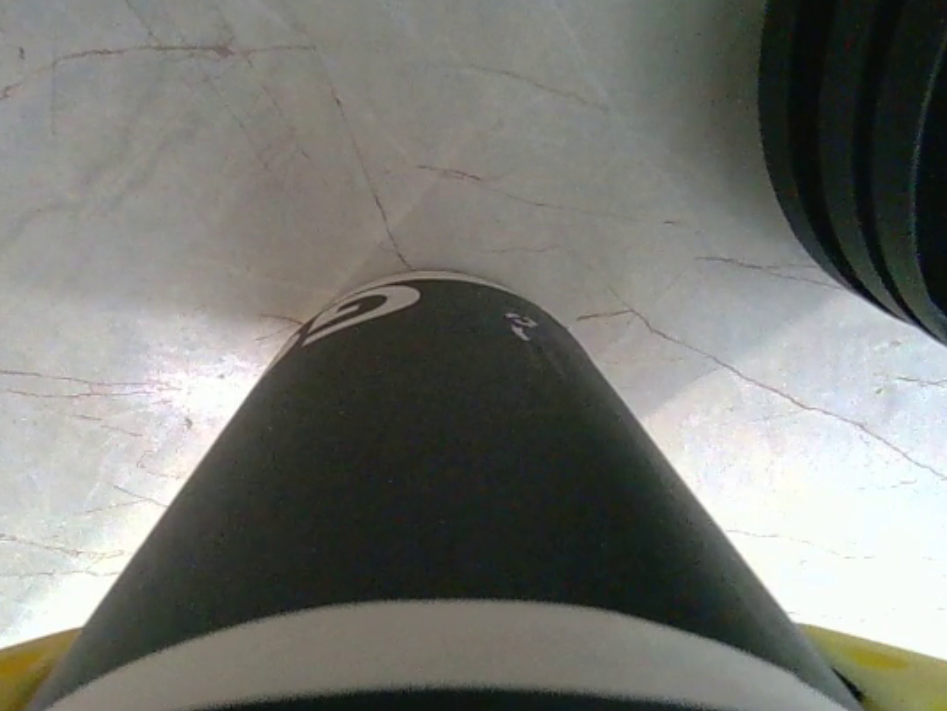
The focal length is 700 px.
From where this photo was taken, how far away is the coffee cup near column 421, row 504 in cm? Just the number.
6.0

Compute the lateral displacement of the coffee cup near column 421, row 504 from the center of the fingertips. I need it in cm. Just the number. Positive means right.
-0.2

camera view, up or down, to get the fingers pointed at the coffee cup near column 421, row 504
up

